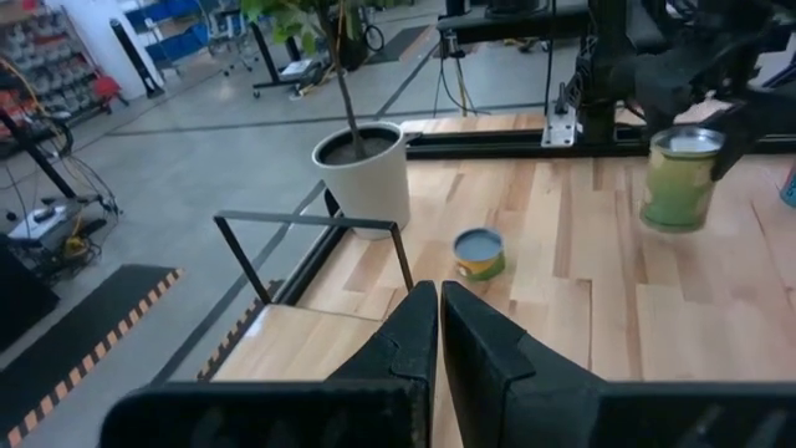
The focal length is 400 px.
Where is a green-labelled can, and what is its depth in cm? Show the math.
Pixel: (687, 144)
Opposite edges: (668, 231), (690, 126)
Apparent span = sqrt((690 - 668)^2 + (231 - 126)^2) = 107 px
Actual span ≈ 11.7 cm
Depth = focal length * actual span / apparent span = 400 * 11.7 / 107 = 43.7 cm
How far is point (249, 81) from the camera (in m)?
5.113
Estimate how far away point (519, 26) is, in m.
0.959
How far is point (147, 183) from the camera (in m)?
3.307
